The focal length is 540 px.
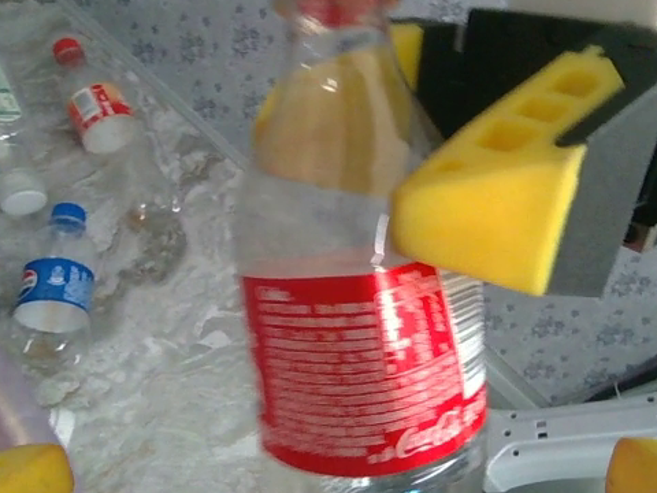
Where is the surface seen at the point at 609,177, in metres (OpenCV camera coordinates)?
(0.061, -0.015, 0.117)

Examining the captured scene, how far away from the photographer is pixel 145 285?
549mm

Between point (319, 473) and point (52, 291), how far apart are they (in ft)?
1.26

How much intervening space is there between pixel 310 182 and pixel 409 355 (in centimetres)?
4.4

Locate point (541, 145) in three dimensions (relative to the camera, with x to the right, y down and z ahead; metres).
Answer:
(0.043, -0.020, 0.109)

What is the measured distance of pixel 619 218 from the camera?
0.13m

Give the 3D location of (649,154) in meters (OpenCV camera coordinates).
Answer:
(0.074, -0.021, 0.124)

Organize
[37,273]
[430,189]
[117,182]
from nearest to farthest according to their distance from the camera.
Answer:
[430,189]
[37,273]
[117,182]

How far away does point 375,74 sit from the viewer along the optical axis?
12.5 centimetres

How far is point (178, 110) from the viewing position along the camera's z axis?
2.387ft

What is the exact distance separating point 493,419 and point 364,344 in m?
0.41

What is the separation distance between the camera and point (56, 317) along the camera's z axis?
445 millimetres

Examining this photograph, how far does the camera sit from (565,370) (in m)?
0.80

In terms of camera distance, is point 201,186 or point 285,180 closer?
point 285,180

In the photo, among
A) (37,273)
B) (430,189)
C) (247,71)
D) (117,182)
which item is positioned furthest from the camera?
(247,71)

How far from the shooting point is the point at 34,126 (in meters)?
0.57

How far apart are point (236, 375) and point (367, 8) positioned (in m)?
0.48

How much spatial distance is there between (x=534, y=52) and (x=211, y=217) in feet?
1.74

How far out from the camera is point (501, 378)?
2.645 ft

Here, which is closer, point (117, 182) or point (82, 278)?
point (82, 278)

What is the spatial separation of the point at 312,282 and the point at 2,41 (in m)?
0.66

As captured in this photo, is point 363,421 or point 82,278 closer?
point 363,421

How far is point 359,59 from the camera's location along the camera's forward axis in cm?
12.6
